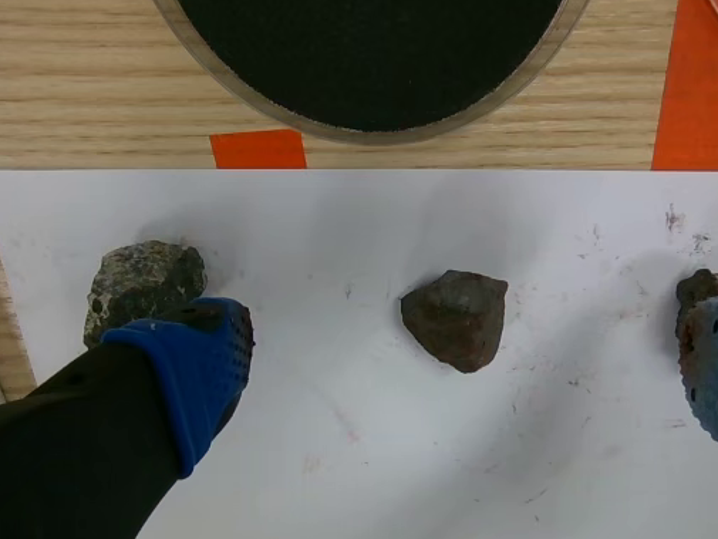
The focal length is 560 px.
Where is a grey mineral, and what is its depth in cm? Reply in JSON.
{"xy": [144, 276], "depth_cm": 11.8}
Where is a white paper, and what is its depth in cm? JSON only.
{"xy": [428, 528], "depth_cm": 17.4}
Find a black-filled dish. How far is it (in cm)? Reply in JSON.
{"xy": [371, 43], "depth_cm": 11.4}
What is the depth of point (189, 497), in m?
0.162
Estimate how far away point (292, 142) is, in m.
0.124
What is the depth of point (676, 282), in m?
0.146
